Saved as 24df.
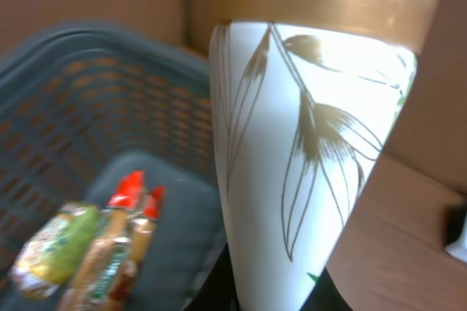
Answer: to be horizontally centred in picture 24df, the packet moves right.
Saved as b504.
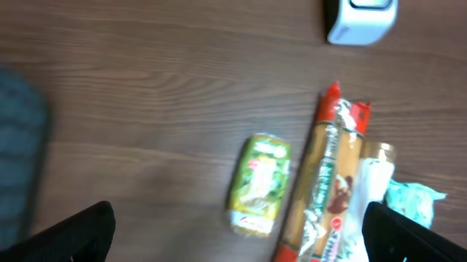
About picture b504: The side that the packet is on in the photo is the right.
